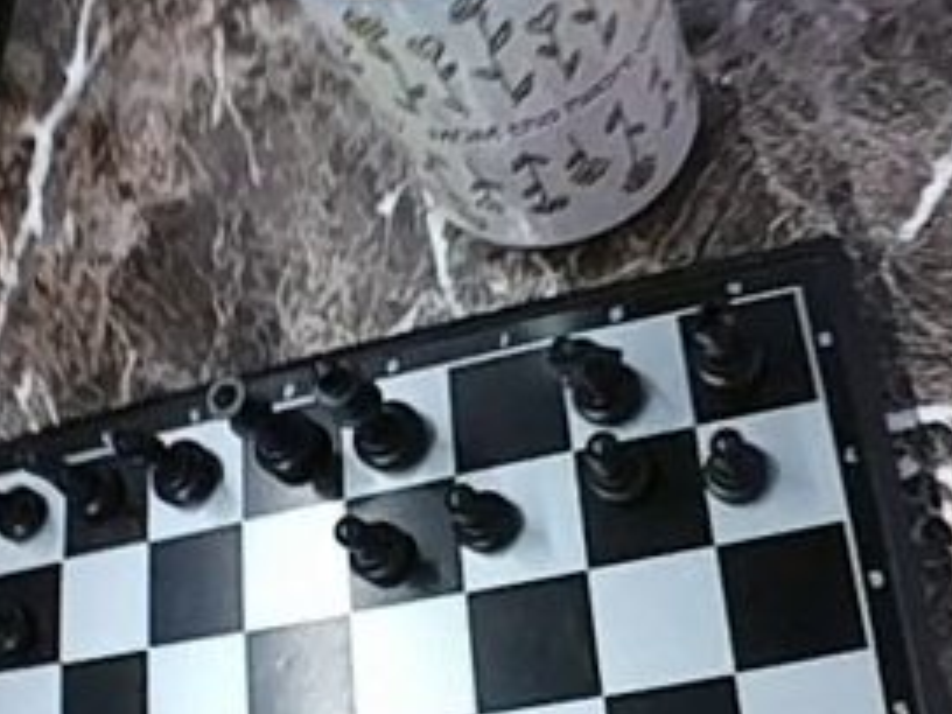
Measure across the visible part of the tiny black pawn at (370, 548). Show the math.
True size ~ 2.3 cm
Edges: (333, 530), (412, 570)
Apparent size = sqrt((412 - 333)**2 + (570 - 530)**2) = 89 px
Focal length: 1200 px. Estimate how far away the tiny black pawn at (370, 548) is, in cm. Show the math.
Distance from the camera = focal length * true size / apparent size = 1200 * 2.3 / 89 = 31.0 cm
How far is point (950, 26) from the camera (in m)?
0.340
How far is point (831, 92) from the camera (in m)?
0.342
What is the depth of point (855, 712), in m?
0.264
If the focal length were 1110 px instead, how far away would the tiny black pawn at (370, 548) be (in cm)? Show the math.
Distance from the camera = focal length * true size / apparent size = 1110 * 2.3 / 89 = 28.7 cm
